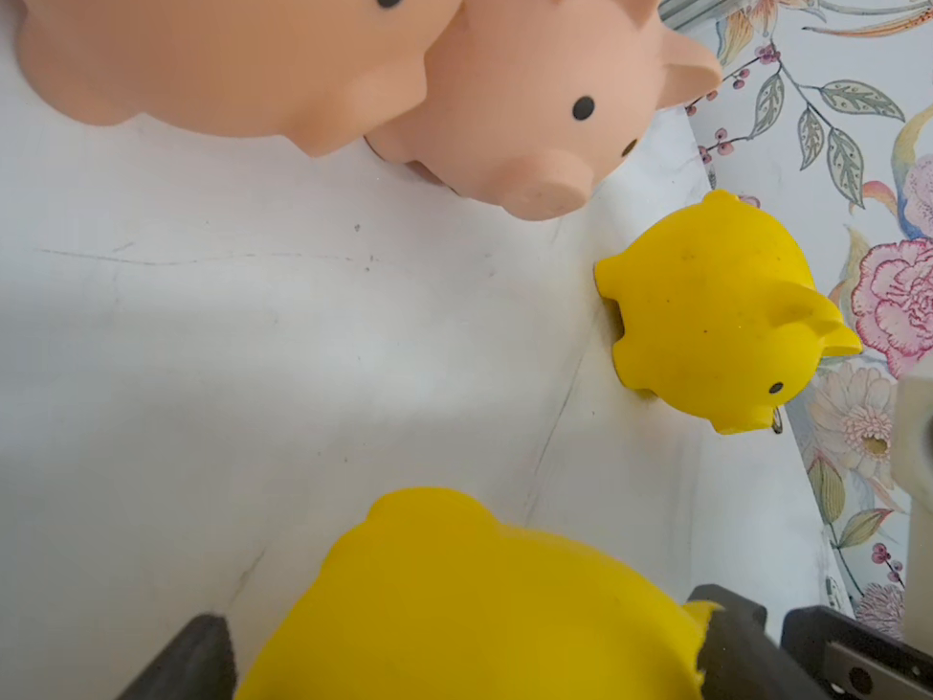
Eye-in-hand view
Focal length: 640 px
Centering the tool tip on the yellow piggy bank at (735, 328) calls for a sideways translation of thirteen centimetres to the right.
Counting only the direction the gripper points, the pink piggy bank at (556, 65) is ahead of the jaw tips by fourteen centimetres.
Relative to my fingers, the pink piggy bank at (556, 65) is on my right.
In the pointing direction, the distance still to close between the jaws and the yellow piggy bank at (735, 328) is twenty-one centimetres.
